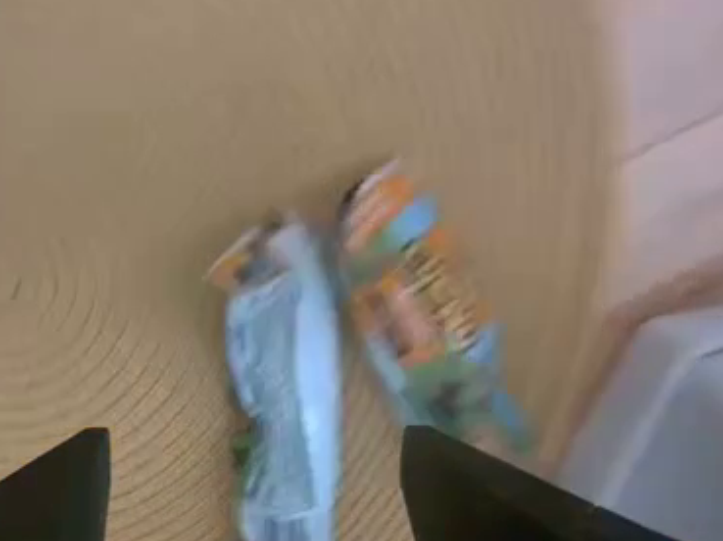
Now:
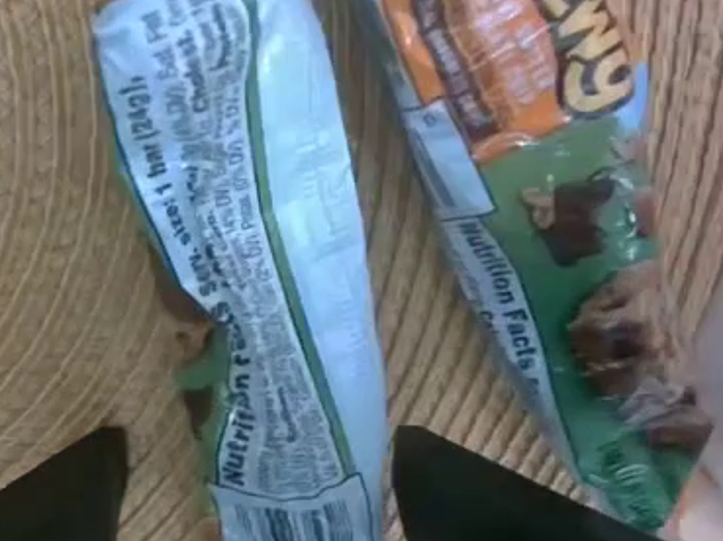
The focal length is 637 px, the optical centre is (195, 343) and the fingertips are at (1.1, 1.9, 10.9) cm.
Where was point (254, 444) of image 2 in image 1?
[265, 482]
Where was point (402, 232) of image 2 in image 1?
[362, 393]
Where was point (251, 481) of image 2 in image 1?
[260, 500]
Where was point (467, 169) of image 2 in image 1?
[395, 367]
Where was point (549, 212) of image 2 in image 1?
[437, 392]
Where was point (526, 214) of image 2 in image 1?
[425, 392]
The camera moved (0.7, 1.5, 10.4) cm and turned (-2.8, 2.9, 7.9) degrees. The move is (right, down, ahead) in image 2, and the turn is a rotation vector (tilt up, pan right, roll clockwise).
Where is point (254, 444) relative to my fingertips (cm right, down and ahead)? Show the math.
In image 1: (265, 482)
Lens distortion: small
Without the rotation = (265, 482) rotated by (2.8, -2.9, -7.9) degrees = (248, 441)
Parallax in x = 248 - 254 = -6 px, too small to triangulate
Depth ≈ 8.8 cm
Right of the camera = (x - centre x) × depth / focal length = (254 - 195) × 8.8 / 637 = 0.8 cm
Down from the camera = (y - centre y) × depth / focal length = (444 - 343) × 8.8 / 637 = 1.4 cm
Offset = (right, down, depth) - fingertips = (0.8, 1.4, 8.8) - (1.1, 1.9, 10.9) = (-0.3, -0.5, -2.1) cm
Is that point where the fingertips would close? maybe
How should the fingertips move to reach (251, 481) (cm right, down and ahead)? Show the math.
In image 1: (260, 500)
Lens distortion: small, but the point shifts too little to triangulate reliably
Depth ≈ 8.9 cm
Right of the camera = (x - centre x) × depth / focal length = (251 - 195) × 8.9 / 637 = 0.8 cm
Down from the camera = (y - centre y) × depth / focal length = (481 - 343) × 8.9 / 637 = 1.9 cm
Offset = (right, down, depth) - fingertips = (0.8, 1.9, 8.9) - (1.1, 1.9, 10.9) = (-0.3, 0.0, -2.0) cm
Is that point where the fingertips would close? yes
